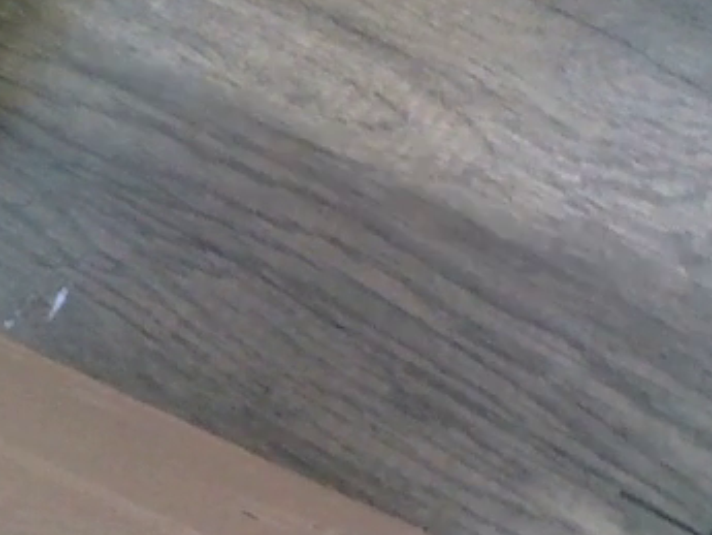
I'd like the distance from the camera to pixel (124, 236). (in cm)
28.0 cm
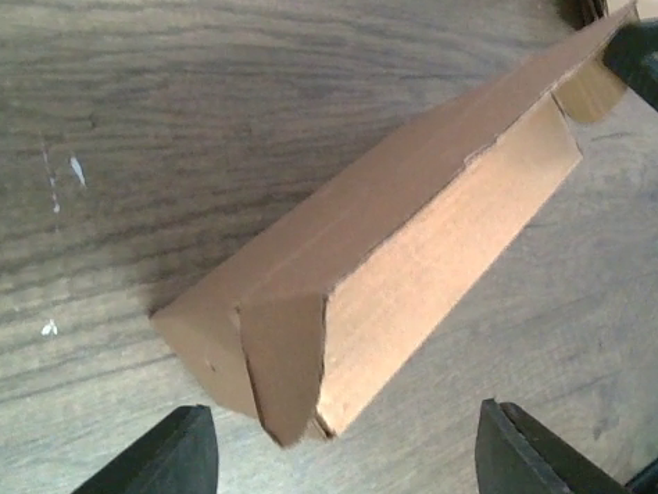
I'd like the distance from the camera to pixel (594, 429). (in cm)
37.3 cm
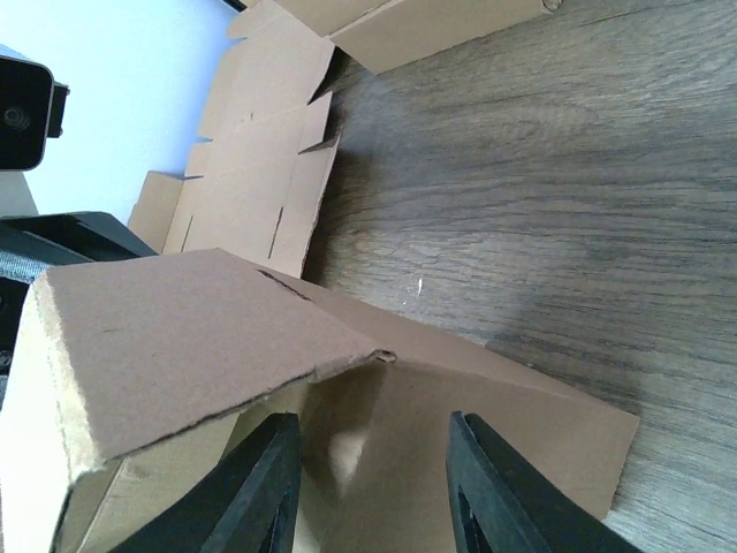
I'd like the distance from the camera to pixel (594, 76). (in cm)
27.0 cm
